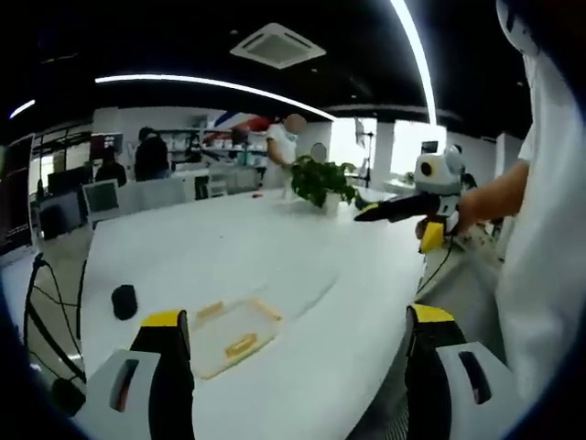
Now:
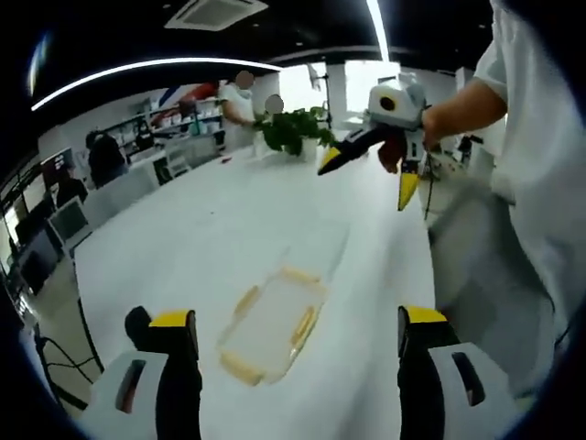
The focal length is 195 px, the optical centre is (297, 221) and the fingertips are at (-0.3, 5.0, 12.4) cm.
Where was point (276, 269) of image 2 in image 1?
[249, 297]
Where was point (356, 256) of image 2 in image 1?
[328, 307]
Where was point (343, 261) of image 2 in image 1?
[314, 309]
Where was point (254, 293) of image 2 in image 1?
[218, 308]
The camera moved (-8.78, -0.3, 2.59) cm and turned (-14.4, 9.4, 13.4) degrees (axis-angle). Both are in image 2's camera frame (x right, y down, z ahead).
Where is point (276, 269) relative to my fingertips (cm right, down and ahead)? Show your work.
Match in image 1: (249, 297)
Lens distortion: small
Without the rotation = (249, 297) rotated by (14.4, -9.4, -13.4) degrees = (232, 259)
Disparity in x = 232 - 276 = -44 px
Pixels from centre = 232 - 297 = -65 px
Depth = (focal length * move right - pixels from centre * move ahead) / disparity = (195 * (-8.78) - (-65) * 2.59) / (-44) = (-1712.1 - (-168.35)) / (-44) = -1543.75 / (-44) = 35.1 cm
Right of the camera ~ -3.8 cm
Down from the camera ~ 9.0 cm
From the fingertips = (right, down, depth) - fingertips = (-3.8, 9.0, 35.1) - (-0.3, 5.0, 12.4) = (-3.5, 4.0, 22.7) cm
Between the fingers? no
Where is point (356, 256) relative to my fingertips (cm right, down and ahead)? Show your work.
Match in image 1: (328, 307)
Lens distortion: small
Without the rotation = (328, 307) rotated by (14.4, -9.4, -13.4) degrees = (307, 248)
Disparity in x = 307 - 356 = -49 px
Pixels from centre = 307 - 297 = 10 px
Depth = (focal length * move right - pixels from centre * move ahead) / disparity = (195 * (-8.78) - 10 * 2.59) / (-49) = (-1712.1 - 25.9) / (-49) = -1738 / (-49) = 35.5 cm
Right of the camera ~ 11.2 cm
Down from the camera ~ 6.7 cm
From the fingertips = (right, down, depth) - fingertips = (11.2, 6.7, 35.5) - (-0.3, 5.0, 12.4) = (11.5, 1.7, 23.1) cm
Between the fingers? no
